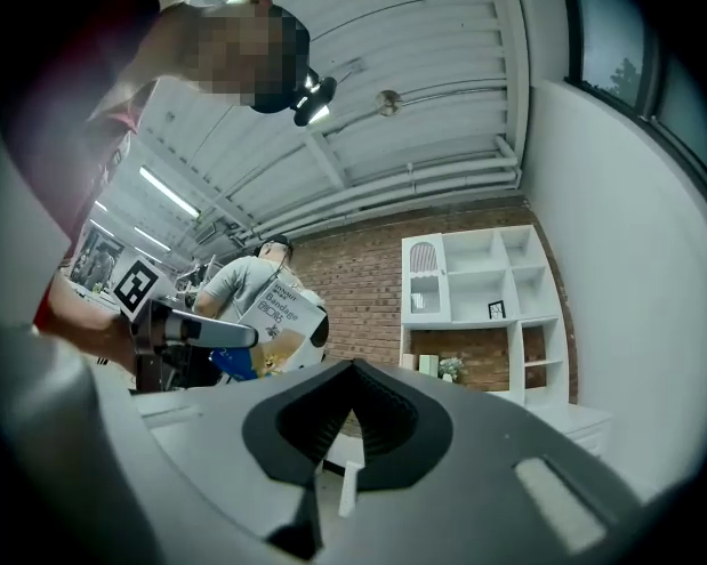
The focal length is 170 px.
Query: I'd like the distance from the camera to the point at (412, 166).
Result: approx. 1.57 m
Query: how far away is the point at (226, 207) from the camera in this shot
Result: approx. 2.34 m
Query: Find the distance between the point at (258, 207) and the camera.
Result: approx. 2.46 m
